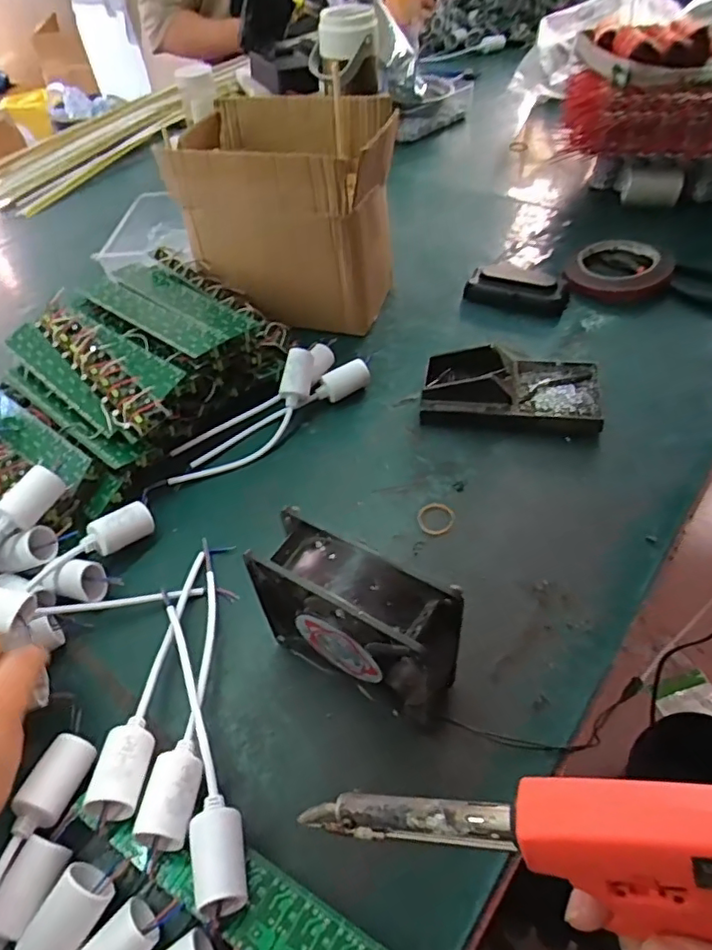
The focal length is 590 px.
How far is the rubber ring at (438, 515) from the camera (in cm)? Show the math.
Edges: (416, 518), (455, 518)
True size: about 3.2 cm
Apparent size = 455 - 416 = 39 px
Distance from the camera = focal length * true size / apparent size = 590 * 3.2 / 39 = 48.4 cm
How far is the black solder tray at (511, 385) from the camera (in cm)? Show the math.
Edges: (424, 382), (601, 399)
True size: about 16.3 cm
Apparent size = sqrt((601 - 424)^2 + (399 - 382)^2) = 178 px
Distance from the camera = focal length * true size / apparent size = 590 * 16.3 / 178 = 54.0 cm
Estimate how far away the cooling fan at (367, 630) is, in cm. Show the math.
Edges: (244, 554), (454, 679)
True size: about 15.0 cm
Apparent size = sqrt((454 - 244)^2 + (679 - 554)^2) = 244 px
Distance from the camera = focal length * true size / apparent size = 590 * 15.0 / 244 = 36.3 cm
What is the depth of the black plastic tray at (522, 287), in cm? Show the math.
Edges: (467, 281), (568, 299)
True size: about 11.3 cm
Apparent size = sqrt((568 - 467)^2 + (299 - 281)^2) = 103 px
Distance from the camera = focal length * true size / apparent size = 590 * 11.3 / 103 = 64.7 cm
